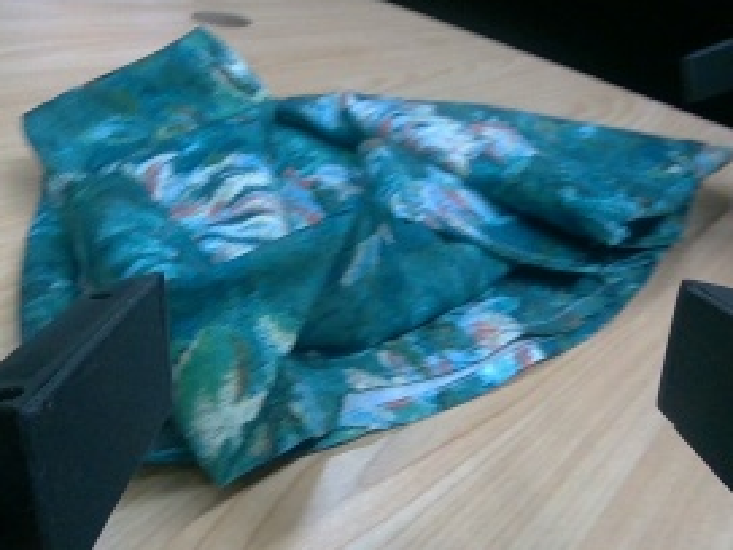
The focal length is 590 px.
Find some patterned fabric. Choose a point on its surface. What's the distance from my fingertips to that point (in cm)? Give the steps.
Where the fingertips would meet: pixel (405, 295), depth ≈ 11.4 cm
Patterned fabric: pixel (397, 243), depth ≈ 20.8 cm
Ahead = object depth - fingertip depth = 20.8 - 11.4 = 9.4 cm
Right of the fingertips ≈ 0.5 cm
Down from the fingertips ≈ -1.2 cm
Total distance = √(ahead² + right² + down²) = √(9.4² + 0.5² + (-1.2)²) = 9.5 cm
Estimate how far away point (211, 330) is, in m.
0.140
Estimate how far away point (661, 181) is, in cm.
27.1
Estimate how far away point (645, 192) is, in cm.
25.4
